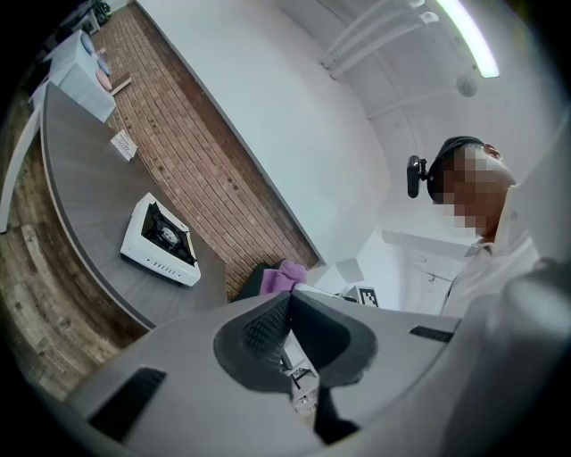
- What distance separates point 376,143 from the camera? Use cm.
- 148.2 cm
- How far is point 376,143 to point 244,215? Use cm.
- 193.8 cm
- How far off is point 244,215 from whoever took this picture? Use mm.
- 1036 mm
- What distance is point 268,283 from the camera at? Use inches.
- 9.5 in
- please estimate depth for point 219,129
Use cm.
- 84.7 cm
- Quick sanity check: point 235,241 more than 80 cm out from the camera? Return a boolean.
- true
